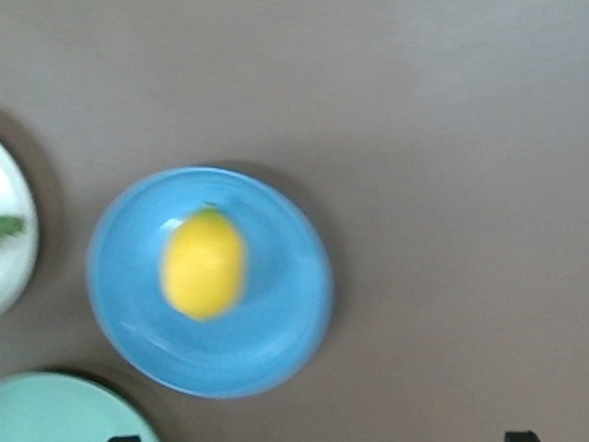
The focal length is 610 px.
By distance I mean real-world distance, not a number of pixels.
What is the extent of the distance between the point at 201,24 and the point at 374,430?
14.75 inches

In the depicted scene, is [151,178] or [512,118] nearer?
[512,118]

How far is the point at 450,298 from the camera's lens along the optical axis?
50.6cm

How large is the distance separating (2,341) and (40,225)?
0.395ft

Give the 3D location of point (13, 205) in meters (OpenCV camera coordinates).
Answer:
(-0.238, -0.014, 0.551)

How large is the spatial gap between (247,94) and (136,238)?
154 millimetres

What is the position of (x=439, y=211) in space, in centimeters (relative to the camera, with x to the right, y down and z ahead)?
(11.9, -0.8, 49.2)

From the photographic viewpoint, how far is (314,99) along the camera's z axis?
19.37 inches

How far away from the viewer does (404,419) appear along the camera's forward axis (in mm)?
535

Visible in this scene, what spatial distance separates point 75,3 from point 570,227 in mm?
438

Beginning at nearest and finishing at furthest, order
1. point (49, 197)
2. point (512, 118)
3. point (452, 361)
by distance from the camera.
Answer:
point (512, 118) < point (452, 361) < point (49, 197)

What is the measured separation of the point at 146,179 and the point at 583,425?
1.398ft

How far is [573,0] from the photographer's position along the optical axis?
43.7 cm

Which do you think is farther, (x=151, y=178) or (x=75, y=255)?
(x=75, y=255)

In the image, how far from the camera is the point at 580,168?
1.519 feet

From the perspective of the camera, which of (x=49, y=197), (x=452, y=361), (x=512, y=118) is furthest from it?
(x=49, y=197)

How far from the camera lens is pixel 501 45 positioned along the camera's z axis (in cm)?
45.5

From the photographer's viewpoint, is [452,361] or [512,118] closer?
[512,118]

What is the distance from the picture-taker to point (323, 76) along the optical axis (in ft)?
1.597

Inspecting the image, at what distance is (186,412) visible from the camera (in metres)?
0.575

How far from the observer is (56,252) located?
56.5cm

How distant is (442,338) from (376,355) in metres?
0.060

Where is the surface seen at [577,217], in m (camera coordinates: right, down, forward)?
(0.228, -0.003, 0.471)
